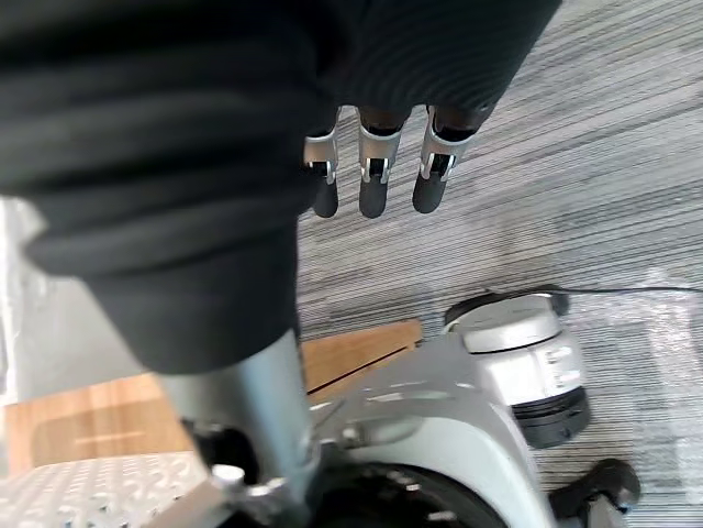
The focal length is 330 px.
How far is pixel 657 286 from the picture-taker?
531 mm

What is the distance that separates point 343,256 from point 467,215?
0.934 ft

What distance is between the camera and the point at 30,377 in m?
0.581

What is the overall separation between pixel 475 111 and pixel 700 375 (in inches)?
26.99

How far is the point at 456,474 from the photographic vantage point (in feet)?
0.352

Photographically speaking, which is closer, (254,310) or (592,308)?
(254,310)

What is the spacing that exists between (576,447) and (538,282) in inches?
11.48

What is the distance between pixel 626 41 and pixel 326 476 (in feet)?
2.650

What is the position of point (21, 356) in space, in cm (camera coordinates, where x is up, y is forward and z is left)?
(-14.3, 58.8, 57.6)

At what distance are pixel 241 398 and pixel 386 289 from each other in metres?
0.677

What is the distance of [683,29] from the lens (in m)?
0.514

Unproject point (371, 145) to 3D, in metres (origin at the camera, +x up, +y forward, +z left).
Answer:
(0.063, 0.159, -0.014)

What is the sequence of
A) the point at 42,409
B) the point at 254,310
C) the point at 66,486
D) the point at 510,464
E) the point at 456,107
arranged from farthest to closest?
the point at 42,409 → the point at 66,486 → the point at 510,464 → the point at 456,107 → the point at 254,310

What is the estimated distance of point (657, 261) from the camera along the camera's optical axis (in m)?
0.531

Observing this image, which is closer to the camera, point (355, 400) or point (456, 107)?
point (456, 107)

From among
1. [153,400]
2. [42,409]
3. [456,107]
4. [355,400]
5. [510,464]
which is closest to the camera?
[456,107]

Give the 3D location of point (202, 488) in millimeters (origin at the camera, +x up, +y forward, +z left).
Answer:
(-53, 83, 35)

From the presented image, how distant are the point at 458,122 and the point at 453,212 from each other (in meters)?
0.587

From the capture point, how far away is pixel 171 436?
0.273 m

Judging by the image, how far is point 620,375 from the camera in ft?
1.805

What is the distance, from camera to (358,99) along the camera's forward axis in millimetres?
82

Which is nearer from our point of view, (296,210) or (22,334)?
(296,210)

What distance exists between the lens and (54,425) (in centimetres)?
35.5
